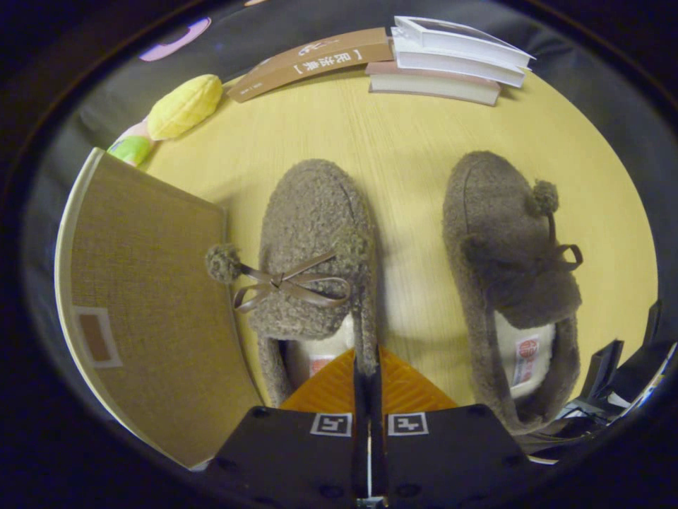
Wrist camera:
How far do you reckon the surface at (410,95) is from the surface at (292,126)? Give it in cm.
15 centimeters
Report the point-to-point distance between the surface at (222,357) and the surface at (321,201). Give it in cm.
17 centimeters
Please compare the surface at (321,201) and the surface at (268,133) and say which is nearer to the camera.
the surface at (321,201)
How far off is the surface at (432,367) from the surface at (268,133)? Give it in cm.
34 centimeters
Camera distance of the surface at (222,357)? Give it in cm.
17 centimeters
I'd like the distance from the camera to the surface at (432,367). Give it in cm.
15 centimeters
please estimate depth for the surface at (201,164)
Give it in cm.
27 centimeters
